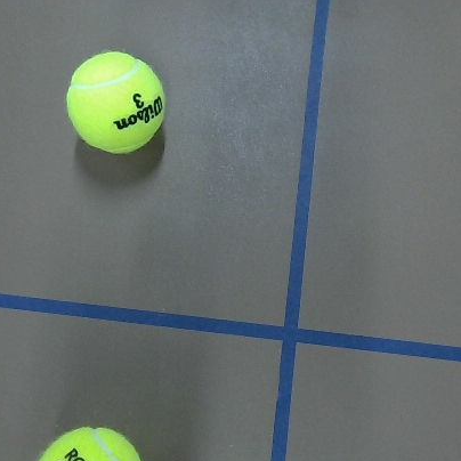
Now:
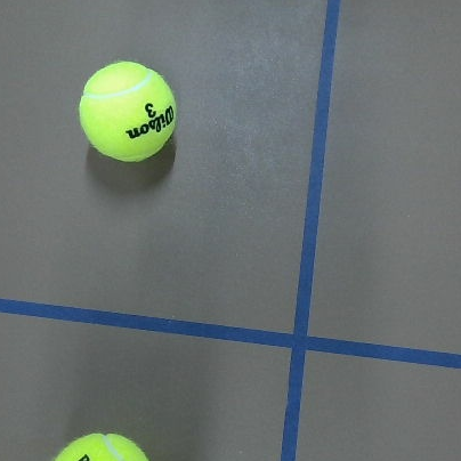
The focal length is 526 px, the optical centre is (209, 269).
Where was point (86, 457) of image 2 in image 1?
[74, 450]
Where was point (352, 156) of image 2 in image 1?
[343, 148]
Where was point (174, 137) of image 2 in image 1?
[163, 128]
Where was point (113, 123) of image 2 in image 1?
[101, 114]
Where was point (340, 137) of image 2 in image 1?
[331, 128]
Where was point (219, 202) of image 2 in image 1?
[209, 194]
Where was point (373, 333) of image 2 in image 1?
[365, 325]
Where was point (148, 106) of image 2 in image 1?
[136, 97]
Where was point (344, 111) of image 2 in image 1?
[335, 102]
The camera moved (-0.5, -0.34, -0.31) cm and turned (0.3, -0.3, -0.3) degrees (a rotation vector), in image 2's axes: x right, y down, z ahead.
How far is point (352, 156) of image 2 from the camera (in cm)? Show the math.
In image 1: (343, 148)
Lens distortion: small
With the camera's turn undone = (343, 148) rotated by (-0.3, 0.3, 0.3) degrees = (346, 151)
Shift in x = 346 - 352 = -6 px, too small to triangulate
Depth ≈ 40.9 cm
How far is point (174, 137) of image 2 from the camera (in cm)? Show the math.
In image 1: (163, 128)
Lens distortion: small
With the camera's turn undone = (163, 128) rotated by (-0.3, 0.3, 0.3) degrees = (167, 131)
Shift in x = 167 - 174 = -7 px, too small to triangulate
Depth ≈ 41.6 cm
